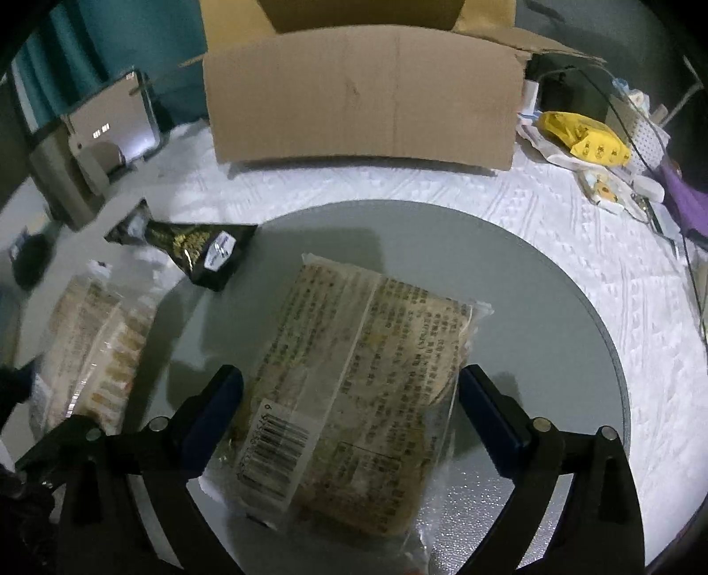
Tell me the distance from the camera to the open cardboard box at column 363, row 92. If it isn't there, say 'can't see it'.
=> 6.5 inches
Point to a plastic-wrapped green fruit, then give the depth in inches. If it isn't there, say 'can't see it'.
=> can't see it
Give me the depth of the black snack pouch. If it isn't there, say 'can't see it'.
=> 6.0 inches
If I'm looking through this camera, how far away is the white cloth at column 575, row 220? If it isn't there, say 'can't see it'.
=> 6.9 inches
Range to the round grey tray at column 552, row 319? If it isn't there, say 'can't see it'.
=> 5.1 inches
